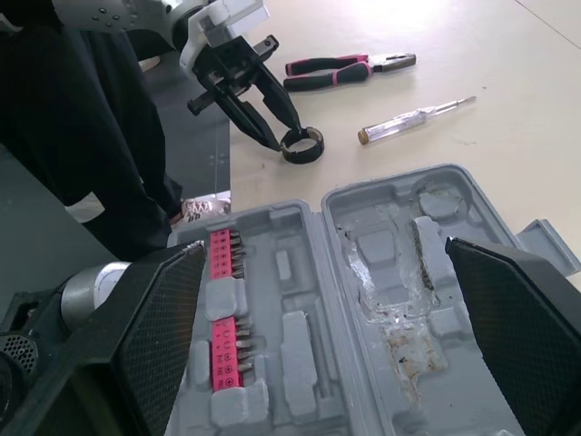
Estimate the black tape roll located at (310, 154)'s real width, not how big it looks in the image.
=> 4.0 cm
